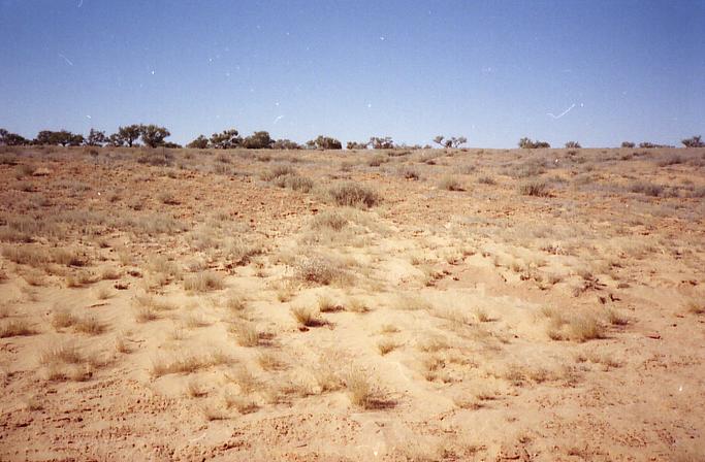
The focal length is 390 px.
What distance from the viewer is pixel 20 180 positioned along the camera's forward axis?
12.6 m

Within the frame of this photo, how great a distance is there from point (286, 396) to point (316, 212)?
8.12 m

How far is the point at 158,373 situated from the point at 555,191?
50.6 feet

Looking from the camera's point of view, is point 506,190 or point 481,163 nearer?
point 506,190

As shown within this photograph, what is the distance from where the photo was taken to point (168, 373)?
424cm

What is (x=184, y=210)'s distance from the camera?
11148 millimetres

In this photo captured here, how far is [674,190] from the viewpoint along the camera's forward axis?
1529 cm

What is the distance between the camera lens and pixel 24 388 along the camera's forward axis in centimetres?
390

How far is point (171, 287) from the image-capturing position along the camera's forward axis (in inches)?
257

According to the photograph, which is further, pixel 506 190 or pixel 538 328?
pixel 506 190

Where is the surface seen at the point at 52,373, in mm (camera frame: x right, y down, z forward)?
(-3114, 1482, 4066)

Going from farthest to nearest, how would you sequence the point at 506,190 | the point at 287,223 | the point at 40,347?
the point at 506,190 > the point at 287,223 > the point at 40,347

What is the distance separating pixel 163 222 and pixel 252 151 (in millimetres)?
20110

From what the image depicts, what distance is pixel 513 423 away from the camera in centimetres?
343

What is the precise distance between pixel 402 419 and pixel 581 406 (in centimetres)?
169

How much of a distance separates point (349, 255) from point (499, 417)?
198 inches

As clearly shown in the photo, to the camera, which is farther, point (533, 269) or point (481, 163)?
point (481, 163)

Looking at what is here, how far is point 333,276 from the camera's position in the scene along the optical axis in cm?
680

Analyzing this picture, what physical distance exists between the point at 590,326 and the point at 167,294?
20.1 feet

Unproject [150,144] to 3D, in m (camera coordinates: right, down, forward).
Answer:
(-22.07, -9.40, 42.78)

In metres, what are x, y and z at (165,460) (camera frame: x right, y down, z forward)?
(-1.44, 1.78, 3.03)

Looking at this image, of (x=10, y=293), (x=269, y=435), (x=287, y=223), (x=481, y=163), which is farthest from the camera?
(x=481, y=163)

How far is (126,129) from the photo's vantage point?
1686 inches
